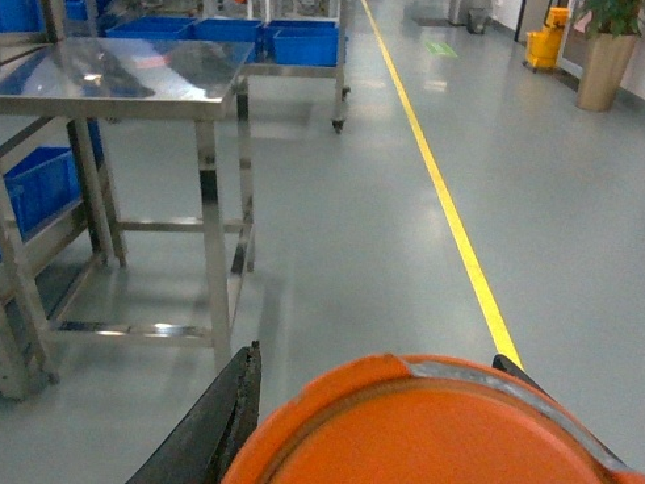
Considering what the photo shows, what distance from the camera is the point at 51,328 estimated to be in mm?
1305

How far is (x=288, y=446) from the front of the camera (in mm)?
73

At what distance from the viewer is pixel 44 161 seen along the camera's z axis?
1.720 m

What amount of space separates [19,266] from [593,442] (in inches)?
53.10

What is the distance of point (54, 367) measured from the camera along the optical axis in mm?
1372

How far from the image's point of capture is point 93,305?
1.682m

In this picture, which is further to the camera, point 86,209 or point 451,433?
point 86,209

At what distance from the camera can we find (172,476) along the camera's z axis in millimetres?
64

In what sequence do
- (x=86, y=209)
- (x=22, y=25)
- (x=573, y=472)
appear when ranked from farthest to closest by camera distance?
(x=86, y=209), (x=22, y=25), (x=573, y=472)

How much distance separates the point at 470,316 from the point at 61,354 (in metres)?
1.253

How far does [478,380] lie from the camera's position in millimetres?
74

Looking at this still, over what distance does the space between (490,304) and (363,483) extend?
1.823 metres

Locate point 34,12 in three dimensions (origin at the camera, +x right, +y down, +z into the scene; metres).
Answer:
(-0.806, -0.644, 1.454)

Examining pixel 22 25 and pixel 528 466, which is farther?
pixel 22 25

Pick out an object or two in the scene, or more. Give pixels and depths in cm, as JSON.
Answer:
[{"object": "orange cap", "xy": [443, 470], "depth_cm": 6.7}]

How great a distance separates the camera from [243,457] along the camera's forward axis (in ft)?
0.234

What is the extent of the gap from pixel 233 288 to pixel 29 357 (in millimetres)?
567

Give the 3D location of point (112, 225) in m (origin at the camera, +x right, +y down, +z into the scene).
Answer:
(-0.712, -0.055, 1.772)
